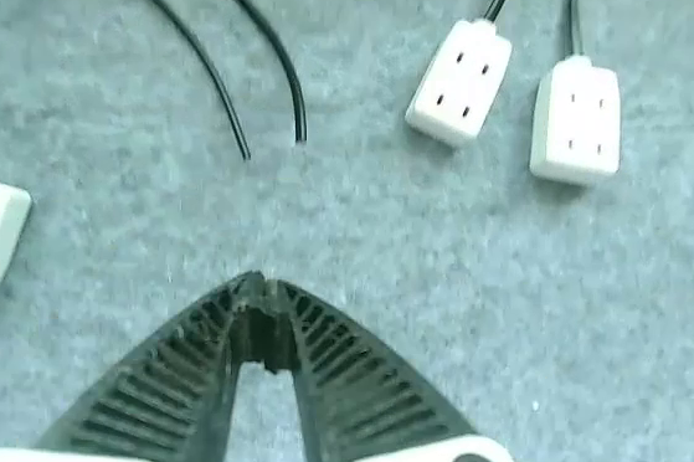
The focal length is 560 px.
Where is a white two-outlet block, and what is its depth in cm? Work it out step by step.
Location: (463, 77)
Edges: (435, 137), (492, 22)
Apparent size = √((492 - 435)² + (137 - 22)²) = 128 px
Real size ≈ 5.8 cm
Distance = focal length · real size / apparent size = 560 · 5.8 / 128 = 25.4 cm
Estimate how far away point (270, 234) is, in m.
0.24
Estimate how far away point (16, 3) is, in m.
0.26
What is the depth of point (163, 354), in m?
0.10
